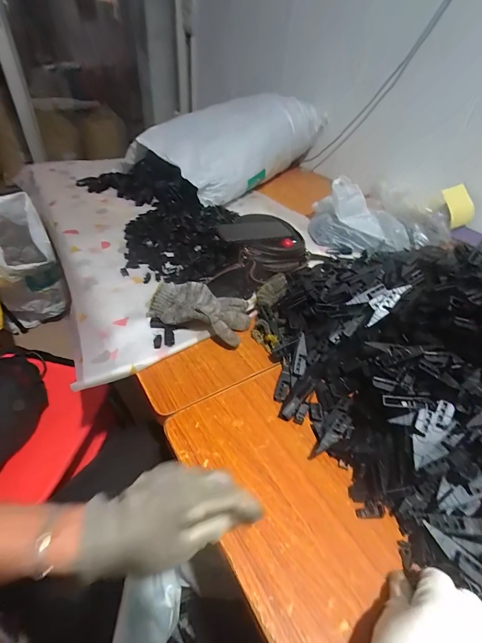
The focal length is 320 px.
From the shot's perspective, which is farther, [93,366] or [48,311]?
[48,311]

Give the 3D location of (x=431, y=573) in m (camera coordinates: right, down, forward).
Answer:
(0.165, 0.219, 0.279)

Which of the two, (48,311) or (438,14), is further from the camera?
(48,311)

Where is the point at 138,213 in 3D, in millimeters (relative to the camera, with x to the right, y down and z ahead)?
(-292, -306, 916)

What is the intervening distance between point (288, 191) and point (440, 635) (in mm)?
1193

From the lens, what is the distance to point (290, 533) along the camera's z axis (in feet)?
1.132

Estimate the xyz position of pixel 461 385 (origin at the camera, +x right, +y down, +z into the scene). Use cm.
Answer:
(27.0, 7.8, 39.4)

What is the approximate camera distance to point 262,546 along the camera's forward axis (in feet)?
1.094

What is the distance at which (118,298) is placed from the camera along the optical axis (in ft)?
2.023

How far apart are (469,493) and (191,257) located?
616 millimetres

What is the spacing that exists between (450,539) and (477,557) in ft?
0.078

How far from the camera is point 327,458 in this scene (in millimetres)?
413

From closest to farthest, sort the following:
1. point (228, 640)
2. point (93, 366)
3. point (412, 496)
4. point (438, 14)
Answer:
point (412, 496), point (93, 366), point (228, 640), point (438, 14)

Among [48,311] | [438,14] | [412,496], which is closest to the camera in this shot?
[412,496]

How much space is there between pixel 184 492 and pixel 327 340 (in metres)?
0.307

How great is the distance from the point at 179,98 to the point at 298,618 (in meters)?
2.341

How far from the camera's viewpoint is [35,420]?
584mm

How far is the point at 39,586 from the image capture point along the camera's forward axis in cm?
36.4

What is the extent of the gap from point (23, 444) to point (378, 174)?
128.2 centimetres

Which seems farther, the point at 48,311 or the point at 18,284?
the point at 48,311

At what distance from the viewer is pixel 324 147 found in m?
1.246

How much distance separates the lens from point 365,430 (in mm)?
426

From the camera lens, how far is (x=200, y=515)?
0.281m
